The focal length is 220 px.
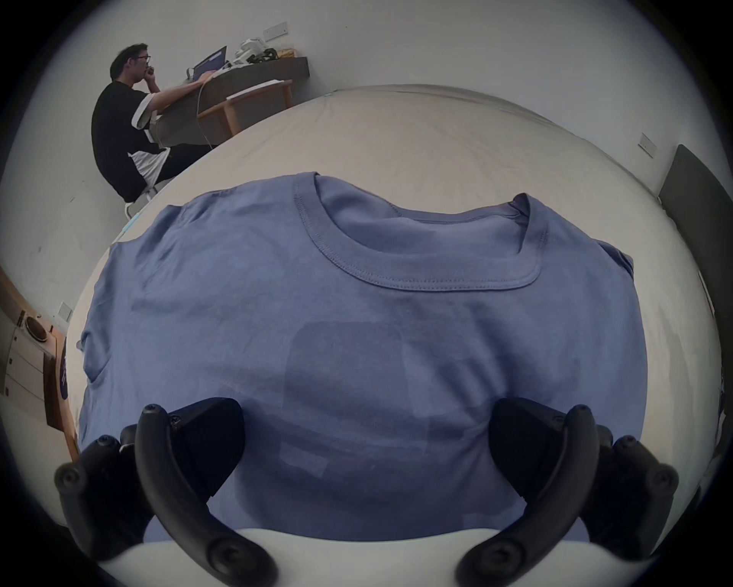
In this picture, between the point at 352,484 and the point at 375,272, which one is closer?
the point at 352,484

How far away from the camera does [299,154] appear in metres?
0.234

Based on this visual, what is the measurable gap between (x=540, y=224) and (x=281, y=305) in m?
0.250

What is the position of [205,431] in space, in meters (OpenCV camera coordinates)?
(-0.077, 0.066, 0.071)

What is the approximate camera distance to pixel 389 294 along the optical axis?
0.151 m

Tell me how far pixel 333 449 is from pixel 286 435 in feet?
0.098

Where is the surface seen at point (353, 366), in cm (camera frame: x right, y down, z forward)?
(-0.8, 4.4, 12.7)

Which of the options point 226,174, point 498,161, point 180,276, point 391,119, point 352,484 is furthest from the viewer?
point 391,119

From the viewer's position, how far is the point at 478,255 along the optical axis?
0.511 ft

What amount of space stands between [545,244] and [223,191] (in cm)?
32.8

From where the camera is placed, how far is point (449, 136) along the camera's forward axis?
25.4 cm

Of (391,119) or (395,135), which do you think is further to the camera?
(391,119)

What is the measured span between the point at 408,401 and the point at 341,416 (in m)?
0.040

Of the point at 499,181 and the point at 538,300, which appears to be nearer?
the point at 538,300

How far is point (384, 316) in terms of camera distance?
14.4 centimetres

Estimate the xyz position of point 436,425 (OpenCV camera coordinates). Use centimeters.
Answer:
(4.1, 7.7, 10.8)

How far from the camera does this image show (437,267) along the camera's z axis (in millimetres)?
152

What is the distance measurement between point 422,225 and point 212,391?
0.629 ft

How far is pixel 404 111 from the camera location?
0.353 metres

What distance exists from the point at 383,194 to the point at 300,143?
20.6 centimetres

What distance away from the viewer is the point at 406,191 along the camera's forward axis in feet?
0.552

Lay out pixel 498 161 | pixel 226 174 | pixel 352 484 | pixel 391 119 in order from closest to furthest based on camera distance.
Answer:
pixel 352 484 < pixel 498 161 < pixel 226 174 < pixel 391 119

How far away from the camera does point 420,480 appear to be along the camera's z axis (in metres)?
0.093
